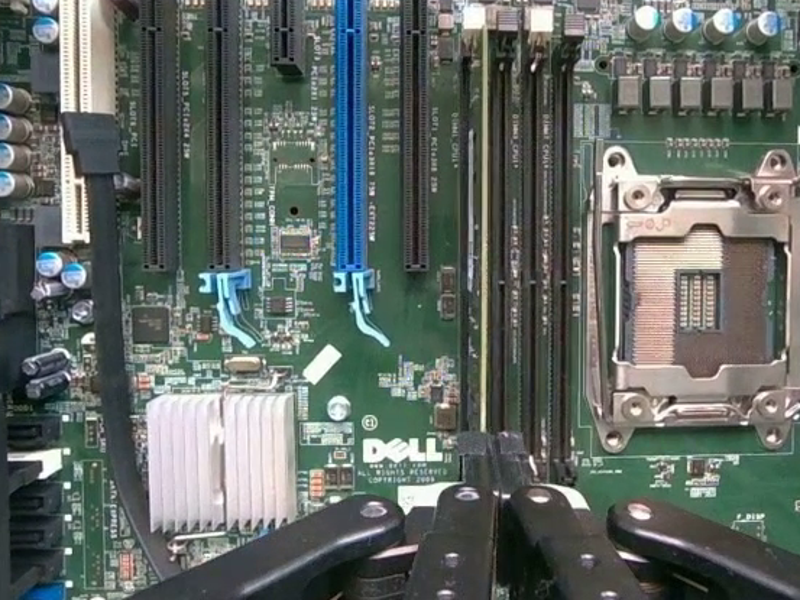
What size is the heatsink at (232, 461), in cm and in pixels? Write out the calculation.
Physical size ≈ 4.5 cm
Edge pixels: (147, 463), (295, 460)
Size in pixels = √((295 − 147)² + (463 − 460)²) = 148 px
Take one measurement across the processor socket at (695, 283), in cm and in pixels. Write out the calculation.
Physical size ≈ 8.3 cm
Edge pixels: (694, 178), (698, 425)
Size in pixels = √((698 − 694)² + (425 − 178)²) = 247 px
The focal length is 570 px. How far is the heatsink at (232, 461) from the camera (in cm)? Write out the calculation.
Distance from the camera = focal length × physical size / size in pixels = 570 × 4.5 / 148 = 17.3 cm
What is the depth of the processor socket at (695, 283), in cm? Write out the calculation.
Distance from the camera = focal length × physical size / size in pixels = 570 × 8.3 / 247 = 19.2 cm
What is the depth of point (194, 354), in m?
0.188
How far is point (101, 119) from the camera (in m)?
0.167
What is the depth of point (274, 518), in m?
0.183
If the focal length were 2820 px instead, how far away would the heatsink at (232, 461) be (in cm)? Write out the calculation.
Distance from the camera = focal length × physical size / size in pixels = 2820 × 4.5 / 148 = 85.7 cm
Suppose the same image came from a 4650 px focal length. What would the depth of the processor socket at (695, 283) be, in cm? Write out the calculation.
Distance from the camera = focal length × physical size / size in pixels = 4650 × 8.3 / 247 = 156.3 cm
